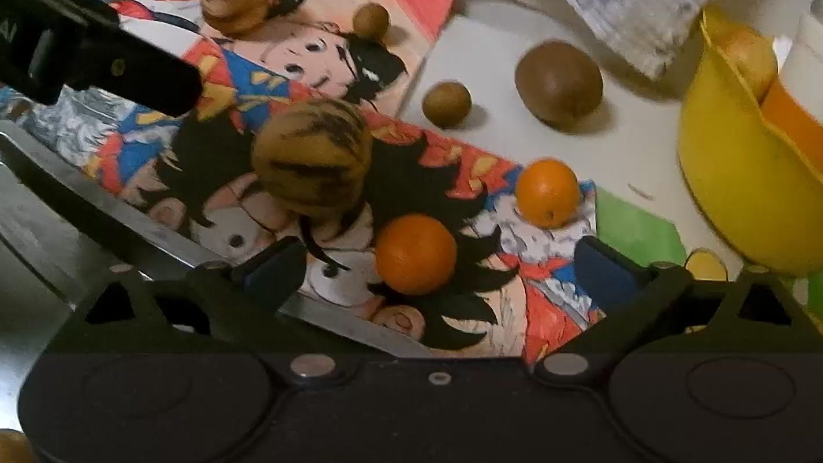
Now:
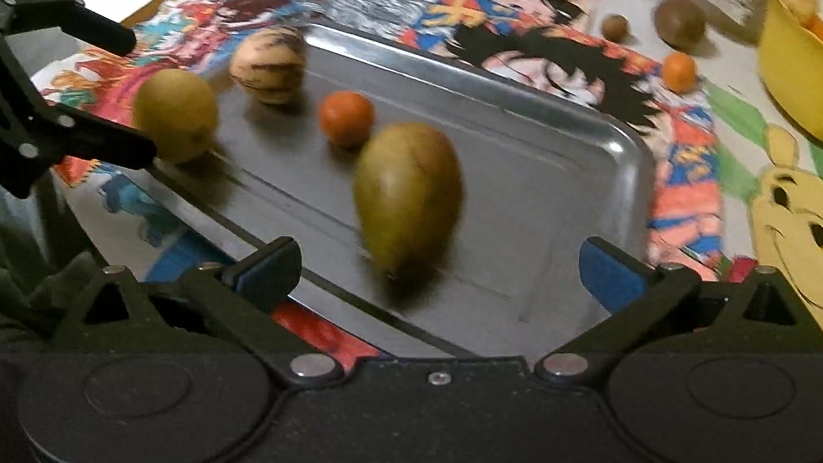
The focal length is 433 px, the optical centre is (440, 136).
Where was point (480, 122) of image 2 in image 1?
hidden
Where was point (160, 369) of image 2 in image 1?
on the gripper
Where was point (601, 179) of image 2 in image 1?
out of view
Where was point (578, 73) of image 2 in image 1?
[363, 212]
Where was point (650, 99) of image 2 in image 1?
[494, 250]
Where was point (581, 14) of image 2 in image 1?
[401, 73]
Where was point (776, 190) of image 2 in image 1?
hidden
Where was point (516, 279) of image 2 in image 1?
out of view
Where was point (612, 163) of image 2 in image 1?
hidden
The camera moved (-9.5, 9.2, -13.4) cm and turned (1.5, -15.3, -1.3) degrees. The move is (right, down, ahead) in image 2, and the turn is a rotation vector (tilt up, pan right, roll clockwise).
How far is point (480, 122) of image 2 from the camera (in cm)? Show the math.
Match in image 1: hidden, so can't triangulate
Estimated depth ≈ 28.2 cm
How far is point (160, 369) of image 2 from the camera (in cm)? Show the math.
Match in image 1: it moves with the camera, so can't triangulate
Estimated depth ≈ 4.6 cm
